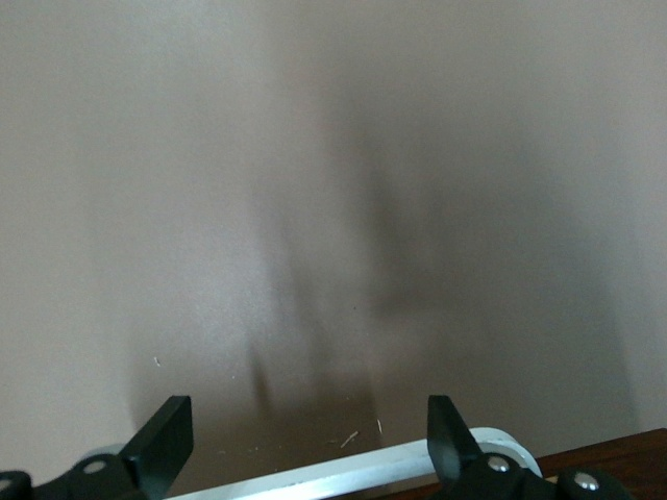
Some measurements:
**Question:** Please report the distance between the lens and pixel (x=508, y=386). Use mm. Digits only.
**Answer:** 296

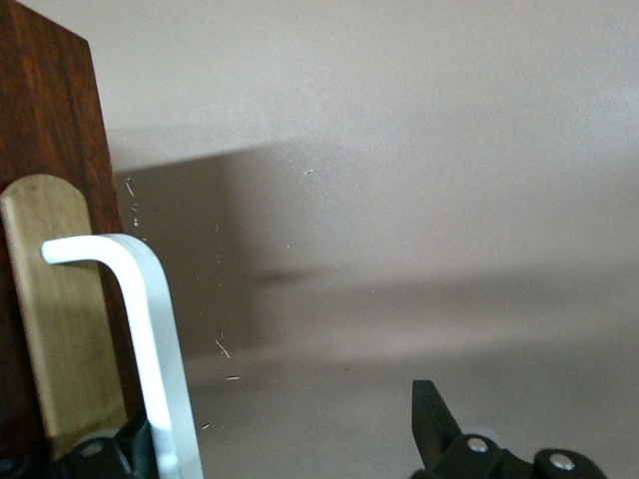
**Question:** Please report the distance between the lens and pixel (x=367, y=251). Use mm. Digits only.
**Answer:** 277

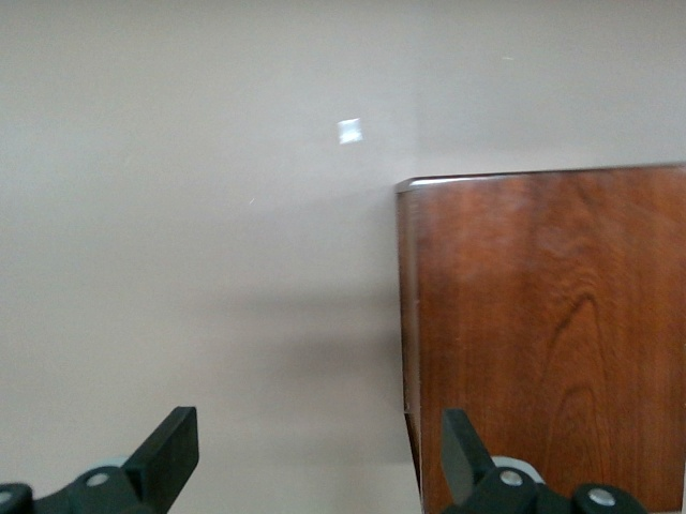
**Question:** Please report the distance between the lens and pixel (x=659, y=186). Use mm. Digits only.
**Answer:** 365

